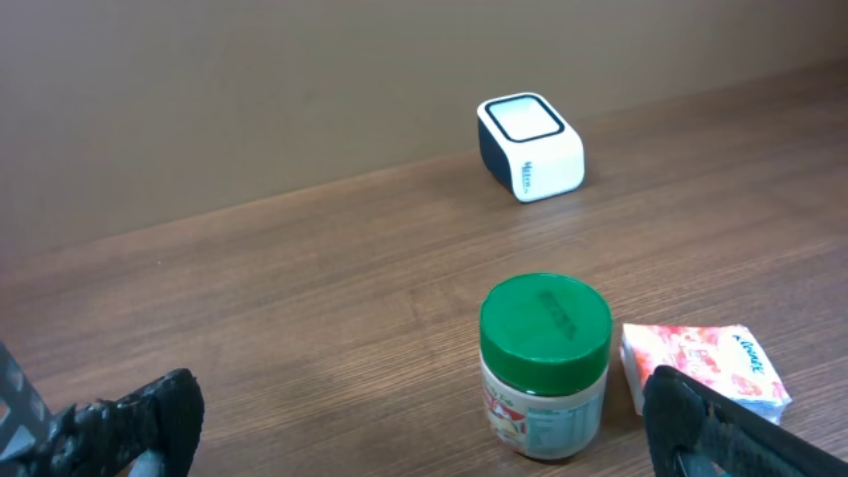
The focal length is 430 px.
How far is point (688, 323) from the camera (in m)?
0.302
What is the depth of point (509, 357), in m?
0.199
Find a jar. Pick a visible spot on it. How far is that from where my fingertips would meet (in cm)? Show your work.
Where the fingertips would meet: at (422, 392), depth ≈ 9.5 cm
Jar: at (546, 317), depth ≈ 21.3 cm
Forward = object depth − fingertip depth = 21.3 − 9.5 = 11.8 cm
Right of the fingertips ≈ 6.0 cm
Down from the fingertips ≈ 0.5 cm
Total distance = √(forward² + right² + down²) = √(11.8² + 6.0² + 0.5²) = 13.2 cm
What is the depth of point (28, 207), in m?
0.516
